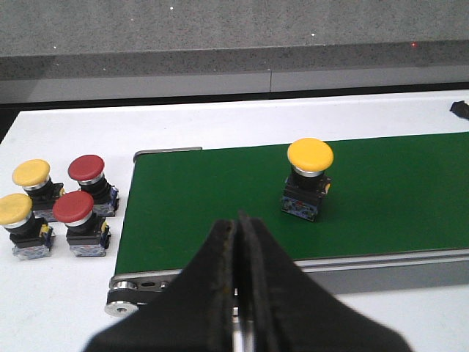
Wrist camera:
Input: How wide does the hand have to open to take the red button seen at [85, 168]?
Output: Roughly 3.7cm.
